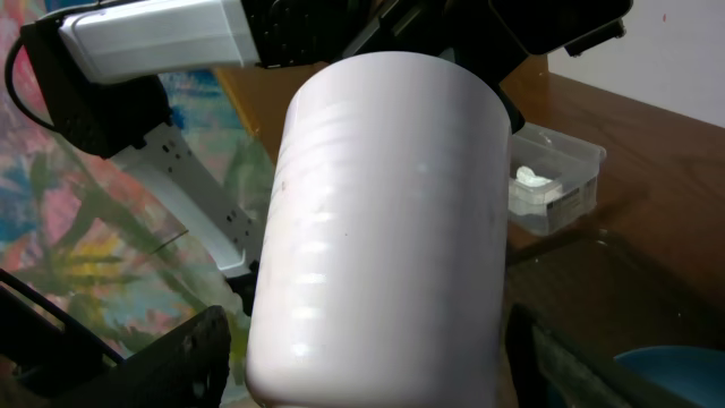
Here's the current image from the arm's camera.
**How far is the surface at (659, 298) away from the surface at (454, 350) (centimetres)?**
48.4 centimetres

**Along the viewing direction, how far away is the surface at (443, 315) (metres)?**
0.068 metres

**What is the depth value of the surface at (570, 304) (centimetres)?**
44.8 centimetres

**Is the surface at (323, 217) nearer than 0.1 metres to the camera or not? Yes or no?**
Yes

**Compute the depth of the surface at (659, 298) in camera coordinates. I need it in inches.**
16.4 inches

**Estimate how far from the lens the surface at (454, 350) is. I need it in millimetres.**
68 millimetres

